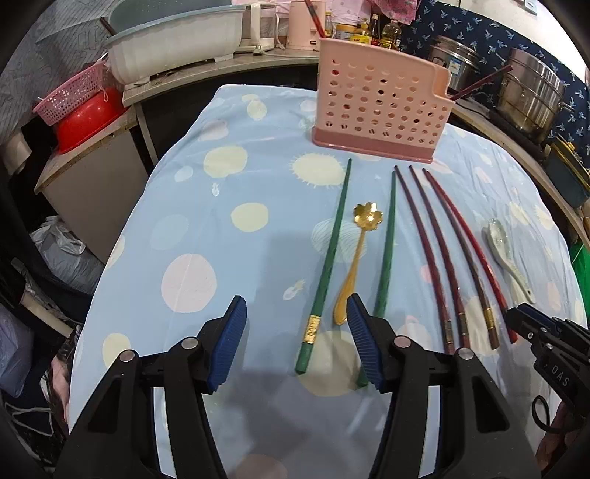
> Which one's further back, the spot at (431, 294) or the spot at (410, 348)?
spot at (431, 294)
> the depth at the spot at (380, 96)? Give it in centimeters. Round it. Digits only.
22
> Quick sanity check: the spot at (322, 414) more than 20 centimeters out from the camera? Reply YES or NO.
NO
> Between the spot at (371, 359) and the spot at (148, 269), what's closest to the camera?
spot at (371, 359)
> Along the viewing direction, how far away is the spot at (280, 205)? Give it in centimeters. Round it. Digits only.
21
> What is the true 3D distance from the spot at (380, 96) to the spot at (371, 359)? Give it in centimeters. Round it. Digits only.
27
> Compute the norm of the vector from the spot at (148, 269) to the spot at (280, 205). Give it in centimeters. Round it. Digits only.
13
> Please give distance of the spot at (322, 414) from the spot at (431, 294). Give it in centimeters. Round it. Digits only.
13
